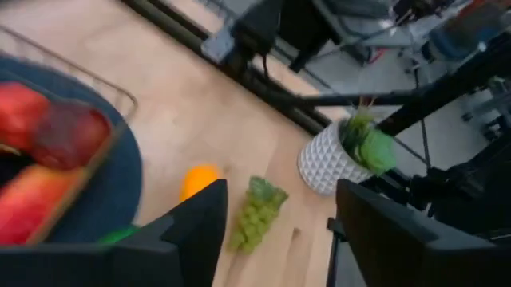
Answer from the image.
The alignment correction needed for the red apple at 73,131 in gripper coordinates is 21.2 centimetres left and 2.6 centimetres down.
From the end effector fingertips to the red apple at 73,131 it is 27.5 centimetres.
